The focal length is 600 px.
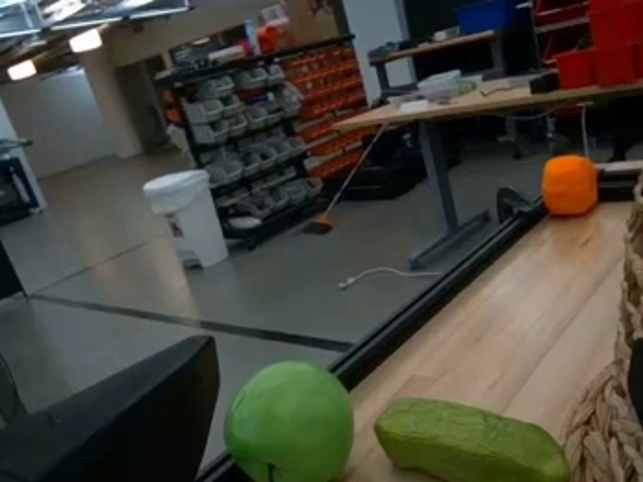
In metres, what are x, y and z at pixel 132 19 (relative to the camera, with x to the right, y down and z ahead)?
(-1.758, -2.081, 5.922)

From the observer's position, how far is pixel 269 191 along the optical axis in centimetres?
452.7

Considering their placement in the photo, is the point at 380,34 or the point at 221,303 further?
the point at 380,34

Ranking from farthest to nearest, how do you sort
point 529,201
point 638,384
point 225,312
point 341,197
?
point 341,197, point 225,312, point 529,201, point 638,384

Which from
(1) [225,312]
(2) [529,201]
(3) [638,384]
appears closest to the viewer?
(3) [638,384]

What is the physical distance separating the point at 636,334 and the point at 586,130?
3.13 metres

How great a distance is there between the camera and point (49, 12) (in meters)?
5.78

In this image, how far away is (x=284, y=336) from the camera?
2.75 meters

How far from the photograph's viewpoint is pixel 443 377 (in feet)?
1.51

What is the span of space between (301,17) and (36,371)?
3226mm

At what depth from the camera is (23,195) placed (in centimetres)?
564.6

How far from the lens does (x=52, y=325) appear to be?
3801 millimetres

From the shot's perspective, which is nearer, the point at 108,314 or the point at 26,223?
the point at 108,314

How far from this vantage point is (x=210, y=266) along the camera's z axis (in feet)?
13.49

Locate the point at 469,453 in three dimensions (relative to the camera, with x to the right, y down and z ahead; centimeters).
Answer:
(8.3, 11.9, 32.4)

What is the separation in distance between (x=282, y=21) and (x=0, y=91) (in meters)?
2.75

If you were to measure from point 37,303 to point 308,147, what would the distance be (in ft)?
7.33

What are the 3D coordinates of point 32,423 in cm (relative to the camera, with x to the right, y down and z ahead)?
(-3.4, 2.1, 7.3)

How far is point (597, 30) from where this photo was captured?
2.05 metres

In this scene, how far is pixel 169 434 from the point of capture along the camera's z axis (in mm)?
87

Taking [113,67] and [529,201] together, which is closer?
[529,201]

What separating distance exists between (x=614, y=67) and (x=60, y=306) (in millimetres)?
3639

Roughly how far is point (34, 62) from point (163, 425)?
6527 mm
